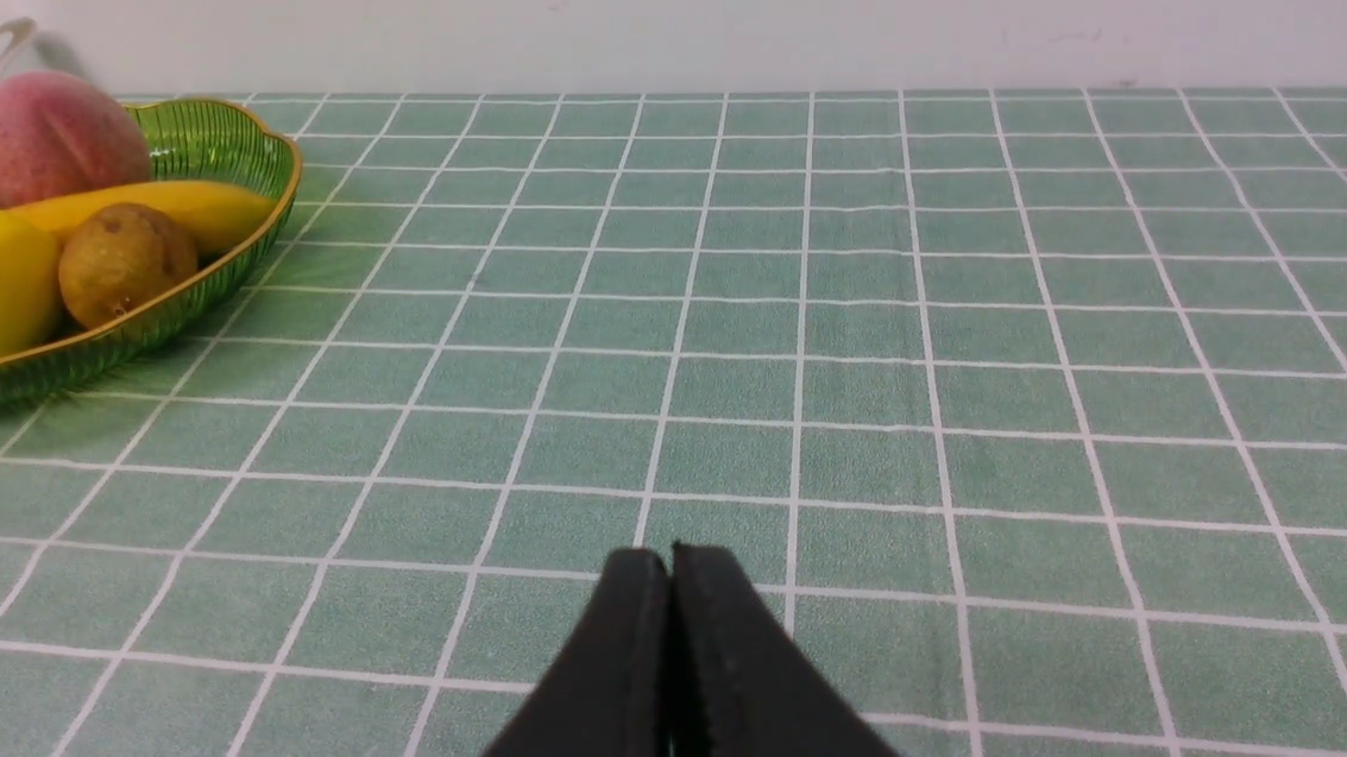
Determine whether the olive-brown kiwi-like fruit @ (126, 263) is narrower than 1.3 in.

no

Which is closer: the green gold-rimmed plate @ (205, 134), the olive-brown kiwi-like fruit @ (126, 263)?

That would be the olive-brown kiwi-like fruit.

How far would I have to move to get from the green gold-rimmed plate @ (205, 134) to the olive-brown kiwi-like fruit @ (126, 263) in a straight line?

approx 6.3 in

